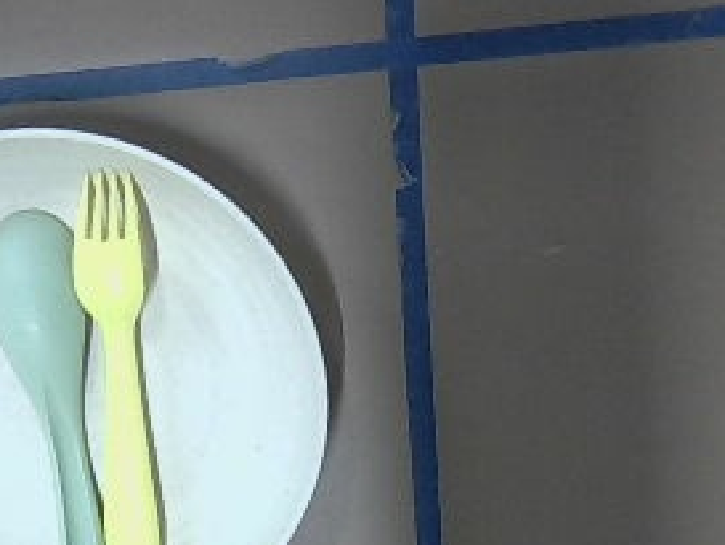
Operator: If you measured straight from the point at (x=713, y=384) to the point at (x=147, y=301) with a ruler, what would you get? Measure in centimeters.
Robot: 21.2
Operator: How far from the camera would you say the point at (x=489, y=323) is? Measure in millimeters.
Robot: 465
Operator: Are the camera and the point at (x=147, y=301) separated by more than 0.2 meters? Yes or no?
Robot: Yes.
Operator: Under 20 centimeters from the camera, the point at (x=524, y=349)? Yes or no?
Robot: No.
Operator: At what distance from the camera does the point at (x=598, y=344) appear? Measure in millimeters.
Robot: 467
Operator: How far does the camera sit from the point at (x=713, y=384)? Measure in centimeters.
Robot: 47.2
